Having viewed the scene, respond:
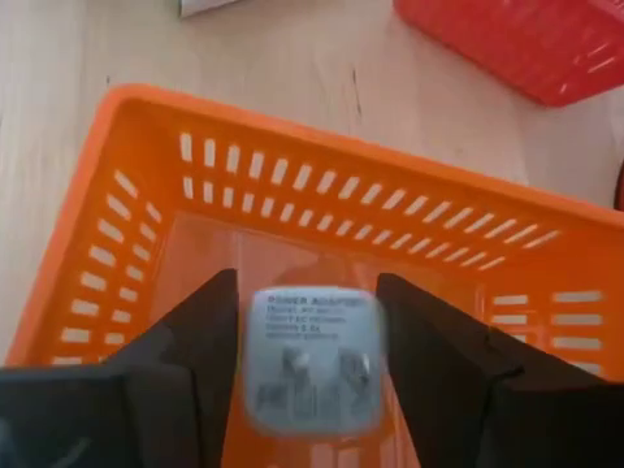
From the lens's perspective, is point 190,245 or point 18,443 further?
point 190,245

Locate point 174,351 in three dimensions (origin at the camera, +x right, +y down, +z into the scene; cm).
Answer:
(-2.1, 1.8, 6.5)

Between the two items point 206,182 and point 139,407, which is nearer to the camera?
point 139,407

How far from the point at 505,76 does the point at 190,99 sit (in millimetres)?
154

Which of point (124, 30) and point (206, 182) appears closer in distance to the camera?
point (206, 182)

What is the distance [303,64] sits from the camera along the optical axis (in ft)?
0.61

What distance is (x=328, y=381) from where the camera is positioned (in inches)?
3.67

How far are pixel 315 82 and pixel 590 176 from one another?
133 mm

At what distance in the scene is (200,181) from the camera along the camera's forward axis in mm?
137

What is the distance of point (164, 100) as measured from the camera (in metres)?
0.11

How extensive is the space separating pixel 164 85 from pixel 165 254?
7.1cm

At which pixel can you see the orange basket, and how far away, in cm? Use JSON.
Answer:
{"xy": [120, 247], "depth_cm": 11.7}

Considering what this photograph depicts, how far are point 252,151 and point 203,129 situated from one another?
0.049 feet

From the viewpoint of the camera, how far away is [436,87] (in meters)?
0.20

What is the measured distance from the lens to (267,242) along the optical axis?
6.31 inches

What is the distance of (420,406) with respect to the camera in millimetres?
85

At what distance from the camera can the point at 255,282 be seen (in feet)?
0.51

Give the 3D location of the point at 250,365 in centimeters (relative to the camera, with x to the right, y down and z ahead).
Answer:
(-1.4, 2.9, 9.3)

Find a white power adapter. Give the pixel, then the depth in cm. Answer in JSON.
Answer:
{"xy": [312, 354], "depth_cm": 9.4}
